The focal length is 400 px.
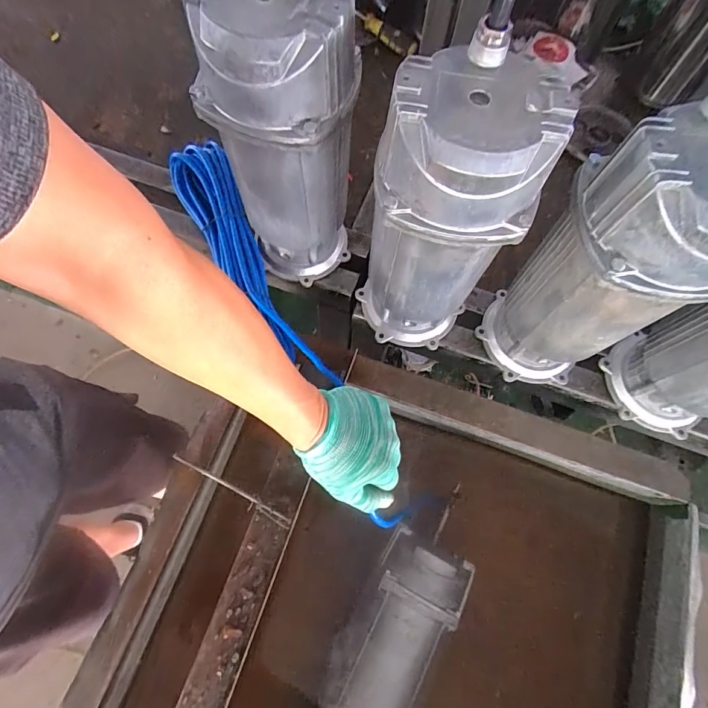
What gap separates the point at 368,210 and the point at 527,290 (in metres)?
0.259

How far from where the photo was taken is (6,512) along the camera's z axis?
34.1cm

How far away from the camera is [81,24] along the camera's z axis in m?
1.057

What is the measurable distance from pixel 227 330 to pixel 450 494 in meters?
0.429

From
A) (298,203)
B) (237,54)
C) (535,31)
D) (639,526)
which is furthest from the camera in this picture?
(535,31)

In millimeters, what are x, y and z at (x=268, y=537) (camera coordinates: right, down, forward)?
(-95, 202, 441)

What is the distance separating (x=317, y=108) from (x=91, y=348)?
1.345 m

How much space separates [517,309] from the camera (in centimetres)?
44.1

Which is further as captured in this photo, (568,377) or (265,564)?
(568,377)

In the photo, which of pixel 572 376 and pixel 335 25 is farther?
pixel 572 376

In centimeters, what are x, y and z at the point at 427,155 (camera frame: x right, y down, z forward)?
(4.9, -13.1, 26.3)

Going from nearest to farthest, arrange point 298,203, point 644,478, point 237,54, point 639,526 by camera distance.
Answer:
point 237,54
point 298,203
point 644,478
point 639,526

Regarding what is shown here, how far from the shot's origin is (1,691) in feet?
3.489

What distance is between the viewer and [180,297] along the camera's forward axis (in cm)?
23.9

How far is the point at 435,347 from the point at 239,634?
0.384 metres

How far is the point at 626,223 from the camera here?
0.280 m

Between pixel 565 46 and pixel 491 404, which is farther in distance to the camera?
pixel 565 46

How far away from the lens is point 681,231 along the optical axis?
258 millimetres

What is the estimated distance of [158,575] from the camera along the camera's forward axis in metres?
0.429

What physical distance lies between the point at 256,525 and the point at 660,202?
0.460 m

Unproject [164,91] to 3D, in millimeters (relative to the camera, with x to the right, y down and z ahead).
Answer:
(-549, -758, 1160)

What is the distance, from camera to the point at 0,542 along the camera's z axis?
336 millimetres

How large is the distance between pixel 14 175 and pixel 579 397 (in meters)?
0.573
